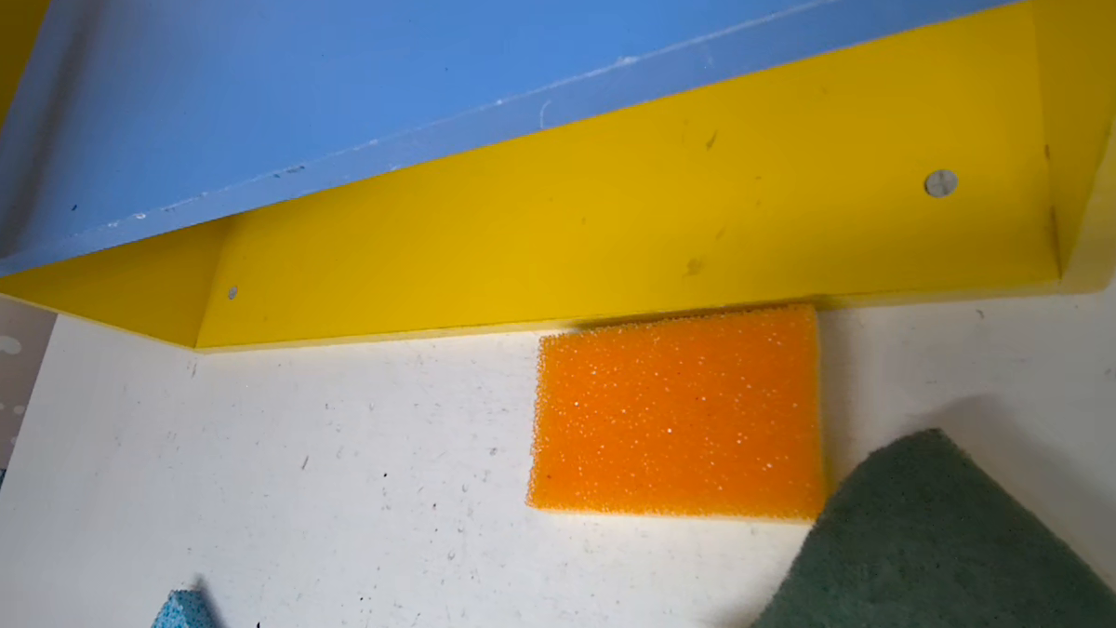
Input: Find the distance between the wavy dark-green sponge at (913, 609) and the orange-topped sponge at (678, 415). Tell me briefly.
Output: approx 0.092 m
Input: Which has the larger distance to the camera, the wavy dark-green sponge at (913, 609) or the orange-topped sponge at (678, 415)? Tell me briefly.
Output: The orange-topped sponge, it's more distant.
